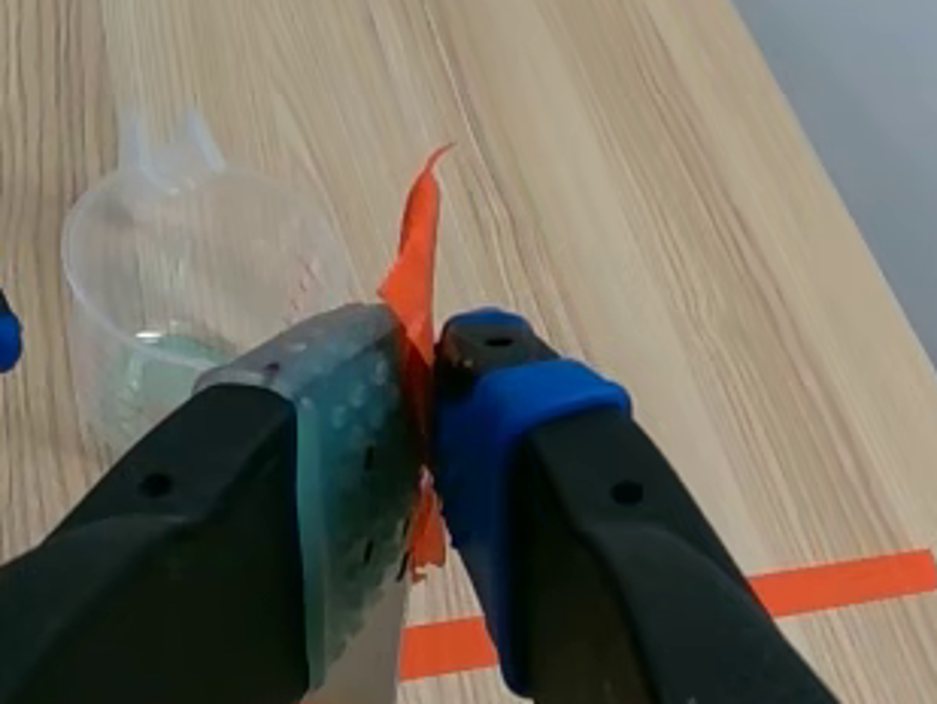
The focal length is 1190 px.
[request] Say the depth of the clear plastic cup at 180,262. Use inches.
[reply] 19.2 inches.
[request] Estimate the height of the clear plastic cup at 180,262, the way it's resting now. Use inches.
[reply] 3.4 inches.
